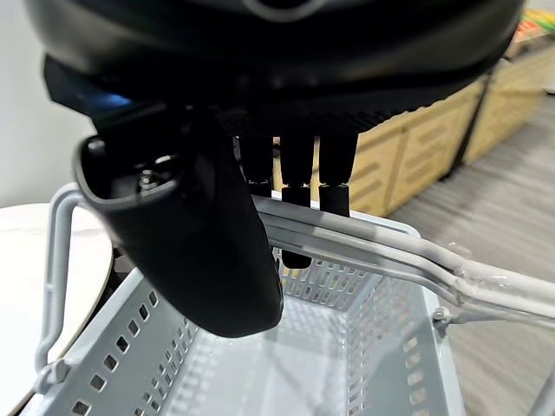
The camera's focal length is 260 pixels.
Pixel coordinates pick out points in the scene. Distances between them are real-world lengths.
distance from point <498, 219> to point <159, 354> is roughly one hundred forty-two centimetres
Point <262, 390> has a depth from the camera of thirty-four centimetres.
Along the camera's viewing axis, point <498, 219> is one hundred sixteen centimetres out.
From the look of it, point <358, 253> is ten centimetres from the camera.
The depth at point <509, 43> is six centimetres.
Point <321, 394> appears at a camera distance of thirty-four centimetres.
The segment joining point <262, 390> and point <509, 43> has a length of thirty-nine centimetres.
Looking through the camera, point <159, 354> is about twenty-eight centimetres away.
